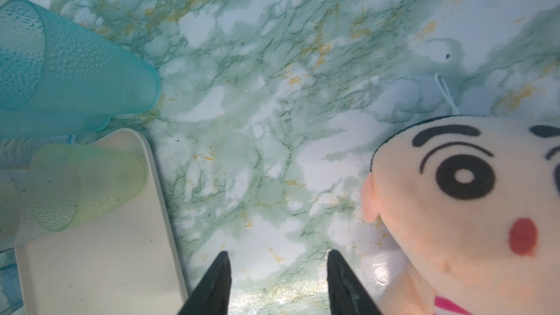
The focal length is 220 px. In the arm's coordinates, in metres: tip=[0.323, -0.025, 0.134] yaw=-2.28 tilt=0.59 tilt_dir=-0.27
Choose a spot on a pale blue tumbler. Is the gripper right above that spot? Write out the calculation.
Pale blue tumbler: at (13, 125)
Going straight down, the gripper lands at: (310, 198)
Offset right in the picture ≈ -0.261 m
Offset up in the picture ≈ 0.065 m
Picture right, in the arm's axes = (cos(yaw), sin(yaw)) = (cos(-2.28), sin(-2.28)) = (-0.651, -0.759)
Picture up, in the arm's axes = (-sin(yaw), cos(yaw)) = (0.759, -0.651)
Move = offset right × picture right + offset up × picture up = -0.261 × (-0.651, -0.759) + 0.065 × (0.759, -0.651) = (0.219, 0.156) m
Target = tip + move = (0.323, -0.025) + (0.219, 0.156) = (0.542, 0.131) m
Distance to move = √(0.219² + 0.156²) = 0.269 m
Lined up (within 0.02 m)? 0.269 ≥ 0.02, so no
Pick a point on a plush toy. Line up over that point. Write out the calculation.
Plush toy: at (471, 188)
Going straight down, the gripper lands at: (310, 198)
Offset right in the picture ≈ 0.086 m
Offset up in the picture ≈ 0.027 m
Picture right, in the arm's axes = (cos(yaw), sin(yaw)) = (cos(-2.28), sin(-2.28)) = (-0.651, -0.759)
Picture up, in the arm's axes = (-sin(yaw), cos(yaw)) = (0.759, -0.651)
Move = offset right × picture right + offset up × picture up = 0.086 × (-0.651, -0.759) + 0.027 × (0.759, -0.651) = (-0.035, -0.083) m
Target = tip + move = (0.323, -0.025) + (-0.035, -0.083) = (0.288, -0.108) m
Distance to move = √((-0.035)² + (-0.083)²) = 0.090 m
Already lined up (within 0.02 m)? 0.090 ≥ 0.02, so no
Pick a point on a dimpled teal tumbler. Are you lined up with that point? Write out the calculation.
Dimpled teal tumbler: at (52, 68)
Going straight down, the gripper lands at: (310, 198)
Offset right in the picture ≈ -0.173 m
Offset up in the picture ≈ 0.099 m
Picture right, in the arm's axes = (cos(yaw), sin(yaw)) = (cos(-2.28), sin(-2.28)) = (-0.651, -0.759)
Picture up, in the arm's axes = (-sin(yaw), cos(yaw)) = (0.759, -0.651)
Move = offset right × picture right + offset up × picture up = -0.173 × (-0.651, -0.759) + 0.099 × (0.759, -0.651) = (0.188, 0.067) m
Target = tip + move = (0.323, -0.025) + (0.188, 0.067) = (0.511, 0.042) m
Distance to move = √(0.188² + 0.067²) = 0.200 m
Lined up (within 0.02 m)? 0.200 ≥ 0.02, so no
